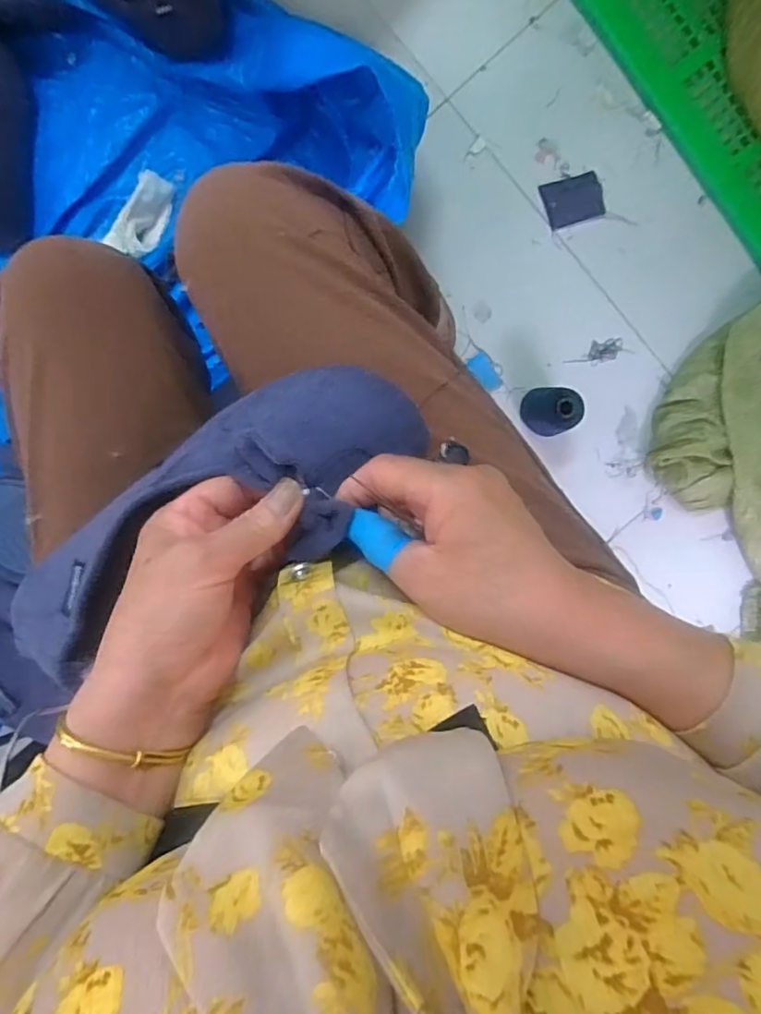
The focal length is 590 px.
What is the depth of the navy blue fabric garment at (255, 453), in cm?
31.0
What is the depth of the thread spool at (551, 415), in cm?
77.6
